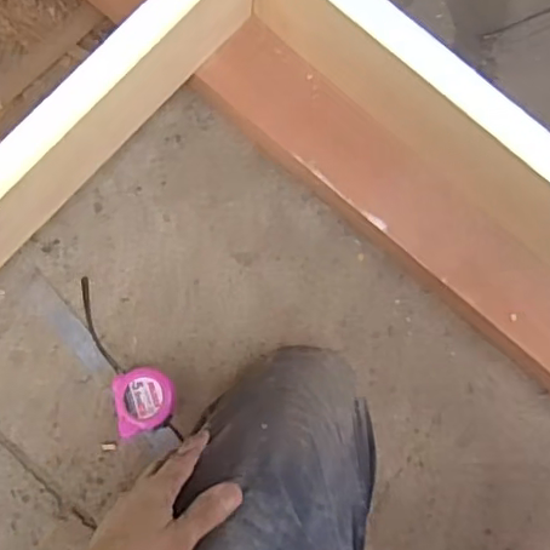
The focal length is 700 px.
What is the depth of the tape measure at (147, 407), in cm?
75.8
